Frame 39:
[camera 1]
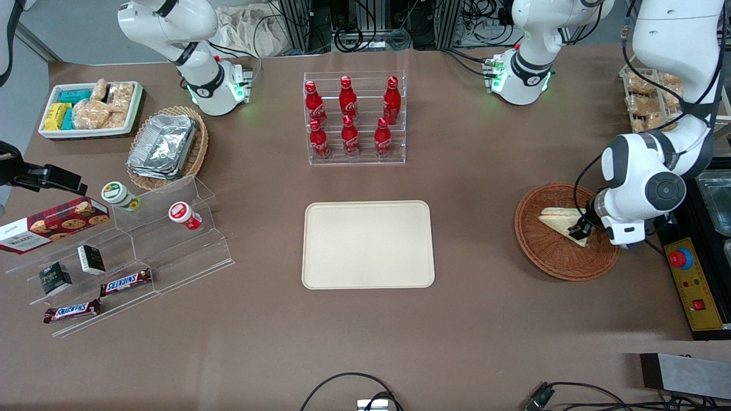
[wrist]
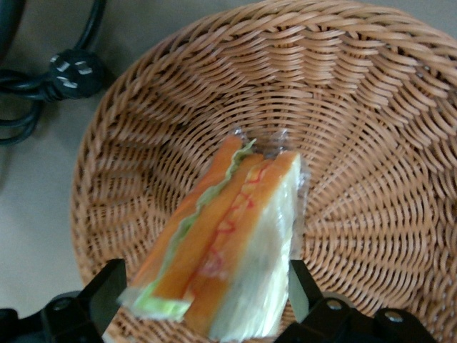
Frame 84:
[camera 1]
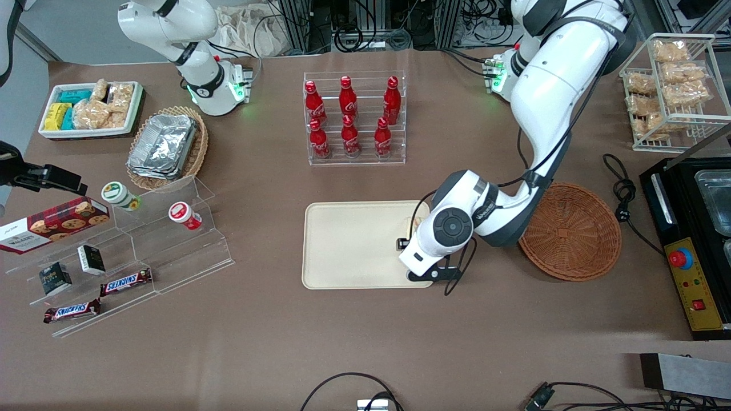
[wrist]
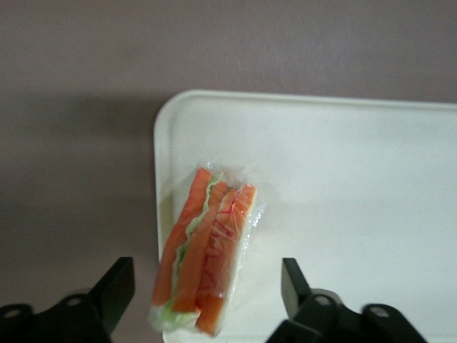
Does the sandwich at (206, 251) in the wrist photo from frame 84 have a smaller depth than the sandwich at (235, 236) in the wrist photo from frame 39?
no
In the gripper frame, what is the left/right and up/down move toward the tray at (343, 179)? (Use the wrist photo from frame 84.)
right: 11 cm, up: 4 cm
